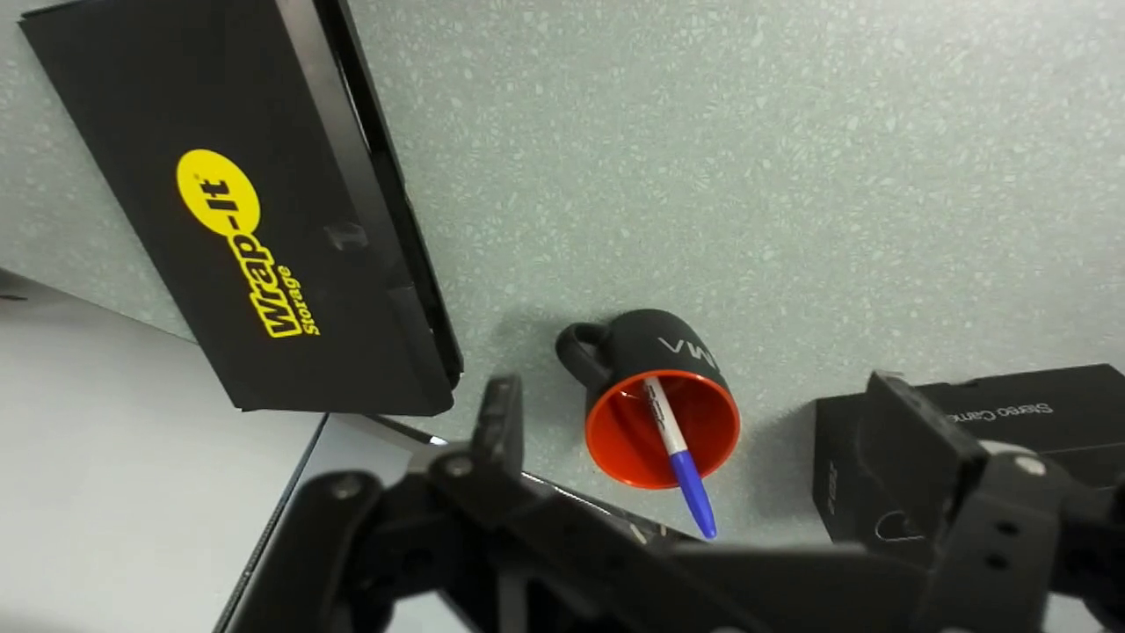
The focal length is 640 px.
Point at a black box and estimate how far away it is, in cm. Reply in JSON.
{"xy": [216, 90], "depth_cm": 30.8}
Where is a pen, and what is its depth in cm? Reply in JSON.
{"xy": [685, 471], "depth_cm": 38.1}
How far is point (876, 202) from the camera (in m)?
0.392
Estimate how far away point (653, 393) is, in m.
0.402
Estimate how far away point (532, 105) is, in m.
0.365
